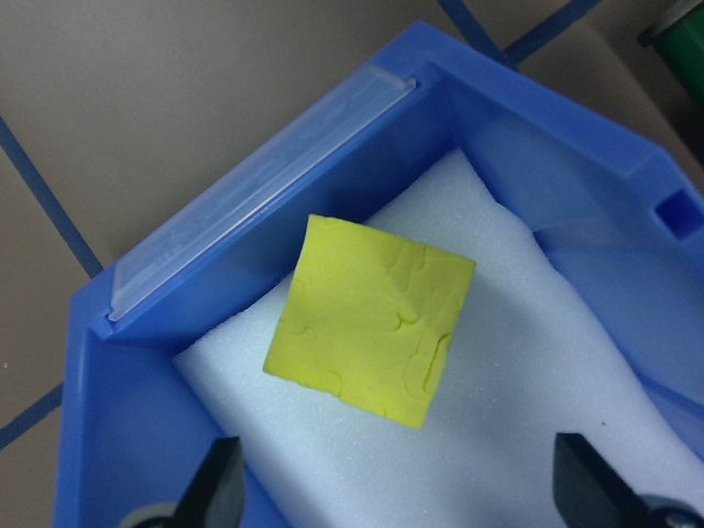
**Check whether the width of the yellow block is under 2 centimeters. Reply YES or NO.**
NO

**From where this photo was taken, how far away is the yellow block?**
Around 17.5 centimeters.

